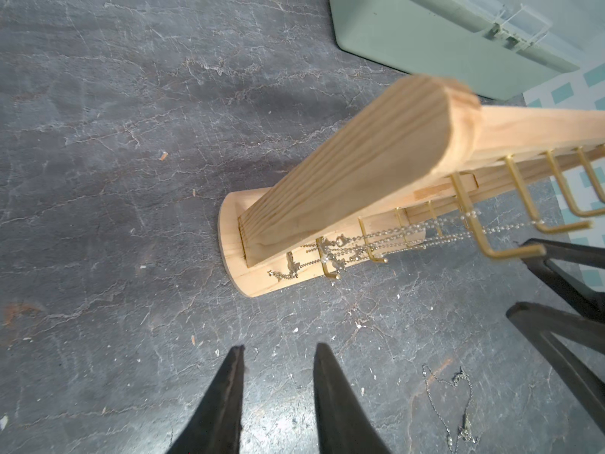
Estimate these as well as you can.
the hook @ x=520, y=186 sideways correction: Right 9.6cm
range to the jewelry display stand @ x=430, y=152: 6.3cm
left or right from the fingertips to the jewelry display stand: Right
